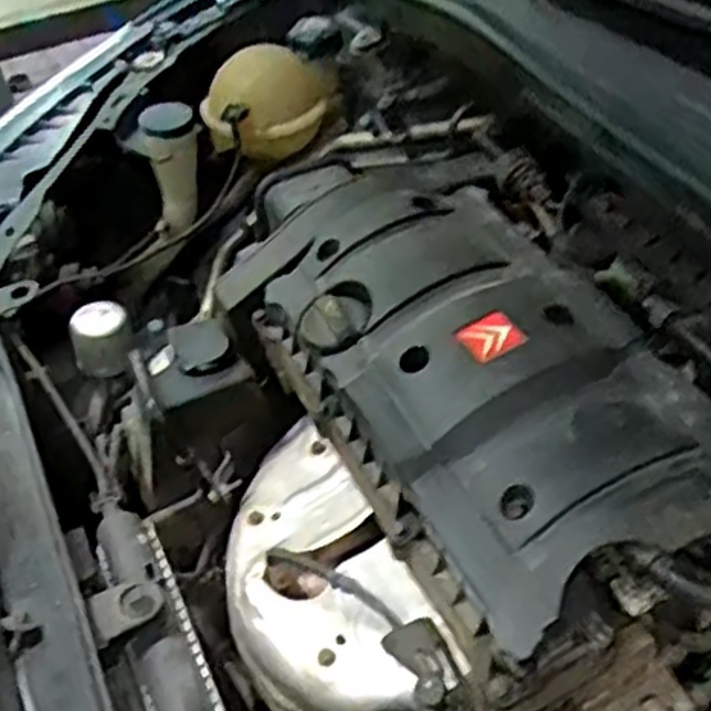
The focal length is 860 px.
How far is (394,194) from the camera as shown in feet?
2.453

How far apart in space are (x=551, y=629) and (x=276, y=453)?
1.143 feet

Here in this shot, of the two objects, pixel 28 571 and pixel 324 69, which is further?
pixel 324 69

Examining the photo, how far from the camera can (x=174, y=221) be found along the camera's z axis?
103.4cm

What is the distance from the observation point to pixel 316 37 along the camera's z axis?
3.083ft

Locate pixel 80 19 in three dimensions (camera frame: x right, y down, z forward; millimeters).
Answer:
(-839, -1025, 2671)

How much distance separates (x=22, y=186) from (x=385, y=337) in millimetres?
490

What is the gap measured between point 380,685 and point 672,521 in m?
0.245

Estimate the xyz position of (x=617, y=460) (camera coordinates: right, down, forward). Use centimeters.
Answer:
(15.8, 6.3, 51.8)

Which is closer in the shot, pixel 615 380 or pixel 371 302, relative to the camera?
pixel 615 380

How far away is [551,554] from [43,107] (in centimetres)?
76.0

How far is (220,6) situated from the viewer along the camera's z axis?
975 millimetres

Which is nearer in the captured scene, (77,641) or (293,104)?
(77,641)

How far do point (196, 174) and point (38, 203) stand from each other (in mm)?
183

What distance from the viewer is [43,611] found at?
565 mm

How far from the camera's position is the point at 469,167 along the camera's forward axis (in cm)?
80.0

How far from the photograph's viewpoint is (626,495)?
50.1 centimetres

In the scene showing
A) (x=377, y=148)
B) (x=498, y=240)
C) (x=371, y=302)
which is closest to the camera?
(x=371, y=302)

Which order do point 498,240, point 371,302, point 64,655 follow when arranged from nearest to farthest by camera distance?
point 64,655, point 371,302, point 498,240

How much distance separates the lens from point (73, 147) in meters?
0.937

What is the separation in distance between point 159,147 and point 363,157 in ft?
0.726

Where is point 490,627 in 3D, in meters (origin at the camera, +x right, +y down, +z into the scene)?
(0.079, 0.160, 0.501)

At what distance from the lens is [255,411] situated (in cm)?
73.7
